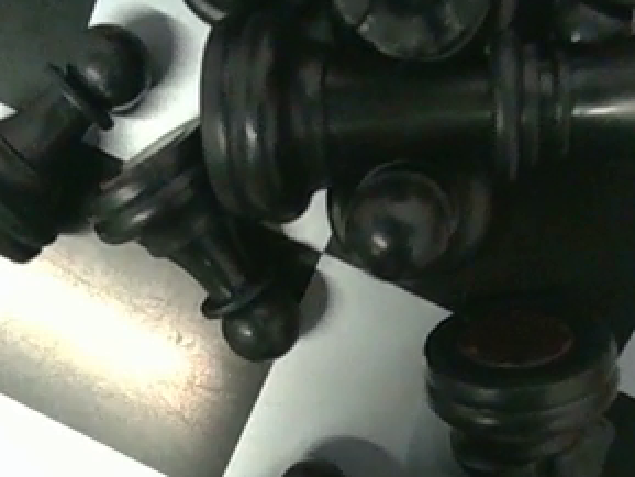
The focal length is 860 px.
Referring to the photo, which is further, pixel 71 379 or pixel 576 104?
pixel 71 379

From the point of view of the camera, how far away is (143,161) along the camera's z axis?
7.7 centimetres

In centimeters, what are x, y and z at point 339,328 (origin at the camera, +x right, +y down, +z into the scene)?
(0.2, 1.0, 9.0)

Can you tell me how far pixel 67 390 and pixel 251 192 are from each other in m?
0.039

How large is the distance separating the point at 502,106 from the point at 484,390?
0.078 feet

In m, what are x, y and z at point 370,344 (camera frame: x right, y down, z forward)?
(0.006, 0.011, 0.090)

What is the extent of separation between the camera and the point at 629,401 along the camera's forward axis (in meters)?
0.087

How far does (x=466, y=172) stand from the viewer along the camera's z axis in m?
0.076

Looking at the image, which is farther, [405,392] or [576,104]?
[405,392]

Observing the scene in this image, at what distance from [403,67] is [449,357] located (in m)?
0.026

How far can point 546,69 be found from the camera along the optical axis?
0.071 meters

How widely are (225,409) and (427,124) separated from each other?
0.041 meters

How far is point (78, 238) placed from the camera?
9.3 cm

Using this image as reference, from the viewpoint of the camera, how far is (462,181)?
2.97 inches

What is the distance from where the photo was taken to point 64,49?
9.0 centimetres

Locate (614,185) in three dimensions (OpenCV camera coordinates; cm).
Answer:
(2.8, -0.5, 8.4)

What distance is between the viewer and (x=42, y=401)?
0.098 meters

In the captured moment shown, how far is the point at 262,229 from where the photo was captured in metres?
0.089

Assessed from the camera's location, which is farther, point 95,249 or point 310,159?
point 95,249
